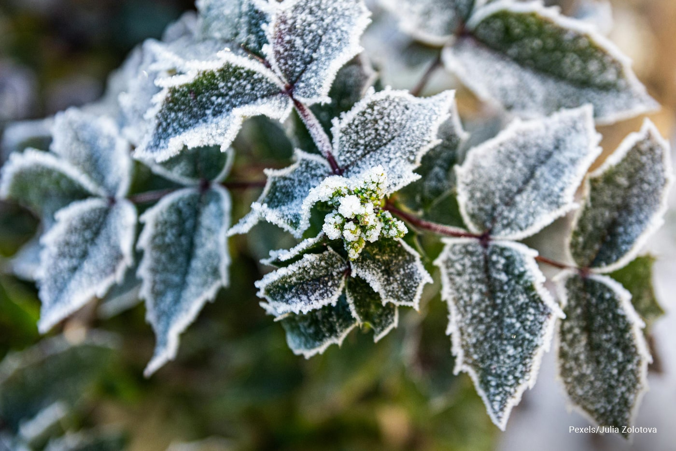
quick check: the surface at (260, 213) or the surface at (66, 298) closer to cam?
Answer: The surface at (260, 213).
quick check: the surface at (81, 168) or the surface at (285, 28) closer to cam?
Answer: The surface at (285, 28).
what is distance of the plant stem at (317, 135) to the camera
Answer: 20 centimetres.
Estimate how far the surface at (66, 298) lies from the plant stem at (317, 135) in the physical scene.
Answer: 10 centimetres.
